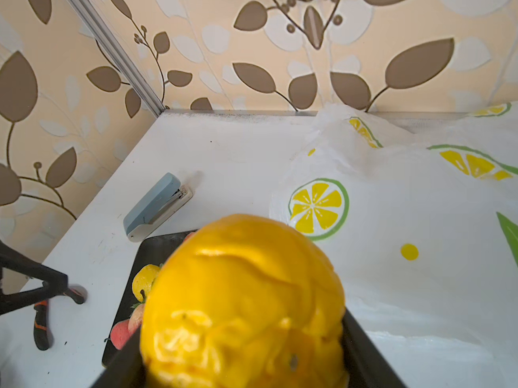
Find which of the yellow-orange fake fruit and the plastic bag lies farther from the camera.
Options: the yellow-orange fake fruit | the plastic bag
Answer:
the plastic bag
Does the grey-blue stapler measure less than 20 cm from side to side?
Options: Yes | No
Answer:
Yes
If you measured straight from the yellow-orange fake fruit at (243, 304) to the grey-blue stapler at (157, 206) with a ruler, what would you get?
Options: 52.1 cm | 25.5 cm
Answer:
52.1 cm
